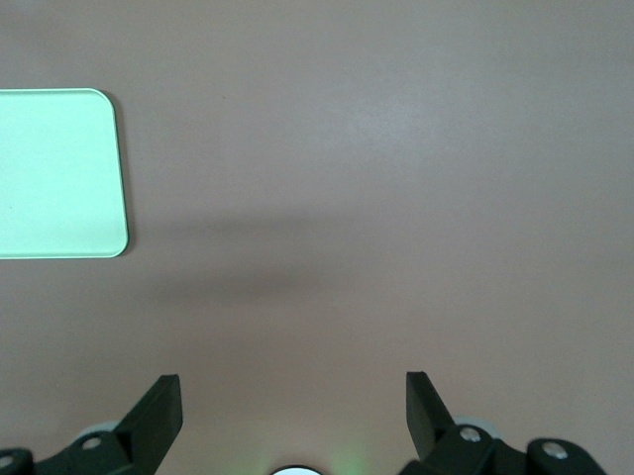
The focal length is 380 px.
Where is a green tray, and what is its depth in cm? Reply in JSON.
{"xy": [62, 208], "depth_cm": 62.3}
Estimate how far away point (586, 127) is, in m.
0.578
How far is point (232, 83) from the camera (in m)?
0.578
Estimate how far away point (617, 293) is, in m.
0.631
